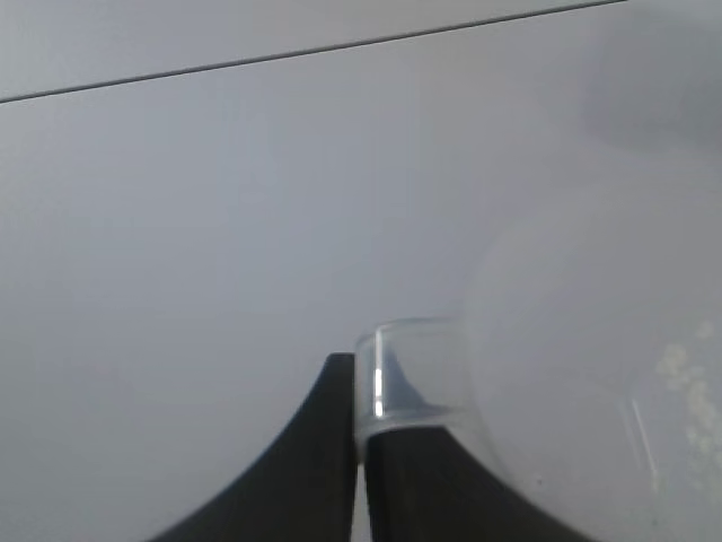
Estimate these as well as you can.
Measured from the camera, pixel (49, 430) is 29.9 centimetres away.
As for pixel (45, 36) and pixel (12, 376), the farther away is pixel (45, 36).
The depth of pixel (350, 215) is 34.3 centimetres.
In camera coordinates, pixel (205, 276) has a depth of 33.3 centimetres.
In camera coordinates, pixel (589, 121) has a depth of 36.4 centimetres.
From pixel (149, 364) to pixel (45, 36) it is 21.8 centimetres.
